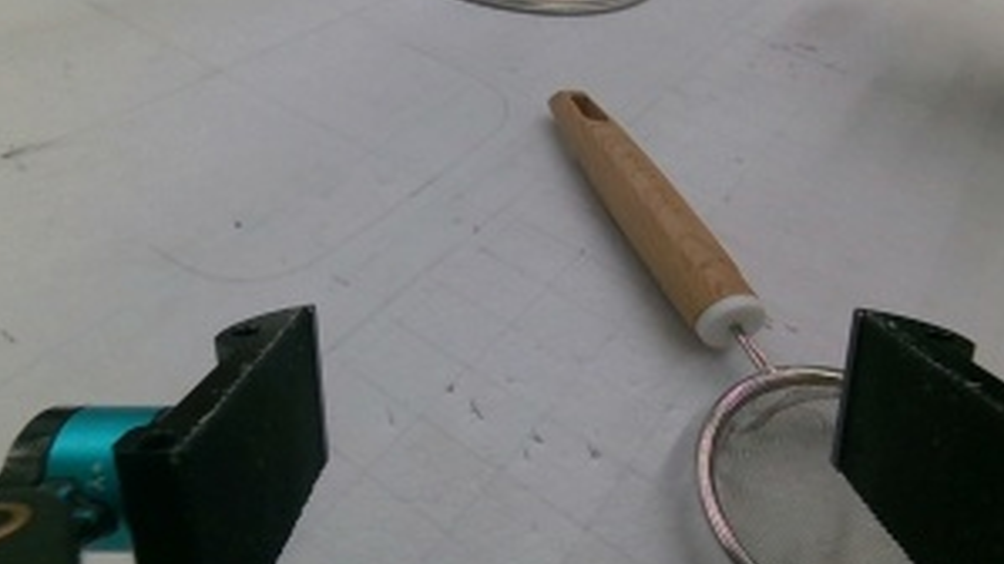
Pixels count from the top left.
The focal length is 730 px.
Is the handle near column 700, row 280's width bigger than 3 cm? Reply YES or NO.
NO
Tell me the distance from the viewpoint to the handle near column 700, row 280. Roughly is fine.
Close to 8 in.
